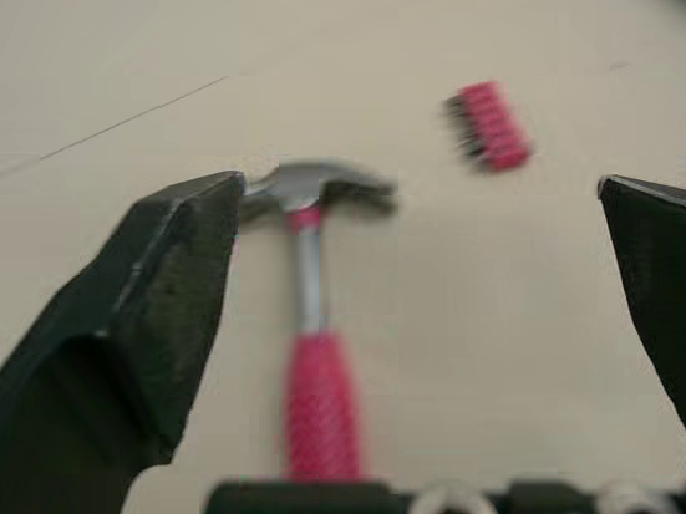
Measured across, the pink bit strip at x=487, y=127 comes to 2.8 centimetres.
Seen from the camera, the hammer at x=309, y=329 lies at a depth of 17.0 centimetres.
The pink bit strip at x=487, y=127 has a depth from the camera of 22.1 centimetres.
